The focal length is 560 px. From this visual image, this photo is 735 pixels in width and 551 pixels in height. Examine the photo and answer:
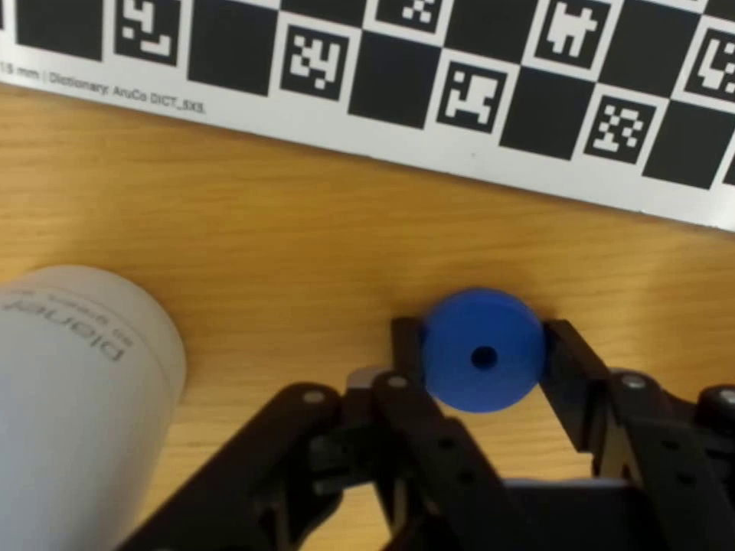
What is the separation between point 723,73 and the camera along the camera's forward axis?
14.0 centimetres

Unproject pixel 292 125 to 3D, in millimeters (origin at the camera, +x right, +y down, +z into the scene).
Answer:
(-19, -39, 145)

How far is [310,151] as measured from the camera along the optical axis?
0.153 metres

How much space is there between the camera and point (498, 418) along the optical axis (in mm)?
181

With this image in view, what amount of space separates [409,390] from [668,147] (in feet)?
0.313

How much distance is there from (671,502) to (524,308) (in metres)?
0.084

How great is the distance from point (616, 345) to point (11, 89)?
0.186m

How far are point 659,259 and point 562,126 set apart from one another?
54mm

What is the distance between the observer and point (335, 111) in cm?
14.4

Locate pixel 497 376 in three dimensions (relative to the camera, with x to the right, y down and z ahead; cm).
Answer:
(3.8, 3.0, 16.5)

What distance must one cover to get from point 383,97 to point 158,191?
0.067 meters

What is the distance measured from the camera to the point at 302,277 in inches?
6.49

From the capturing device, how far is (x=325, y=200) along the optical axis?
15.8 cm

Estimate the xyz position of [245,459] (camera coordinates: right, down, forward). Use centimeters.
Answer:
(-2.1, 3.2, 9.9)

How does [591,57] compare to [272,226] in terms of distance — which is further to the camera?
[272,226]

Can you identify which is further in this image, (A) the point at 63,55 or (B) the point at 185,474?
(B) the point at 185,474

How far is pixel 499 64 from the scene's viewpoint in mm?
140

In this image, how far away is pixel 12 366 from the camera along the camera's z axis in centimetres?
10.1

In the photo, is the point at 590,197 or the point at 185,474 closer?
the point at 590,197

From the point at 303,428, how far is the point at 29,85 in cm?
10.9

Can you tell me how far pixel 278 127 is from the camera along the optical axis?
145 millimetres
